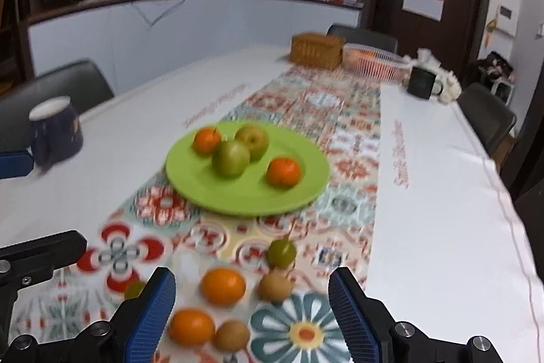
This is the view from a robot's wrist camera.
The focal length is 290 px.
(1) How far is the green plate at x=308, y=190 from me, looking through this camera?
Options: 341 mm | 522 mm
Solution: 341 mm
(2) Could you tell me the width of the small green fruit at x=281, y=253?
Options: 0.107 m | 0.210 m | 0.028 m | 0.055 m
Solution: 0.028 m
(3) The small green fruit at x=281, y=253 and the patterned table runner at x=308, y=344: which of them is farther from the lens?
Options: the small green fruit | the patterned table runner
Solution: the small green fruit
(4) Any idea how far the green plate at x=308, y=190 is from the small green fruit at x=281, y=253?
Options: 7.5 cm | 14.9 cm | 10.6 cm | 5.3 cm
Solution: 10.6 cm
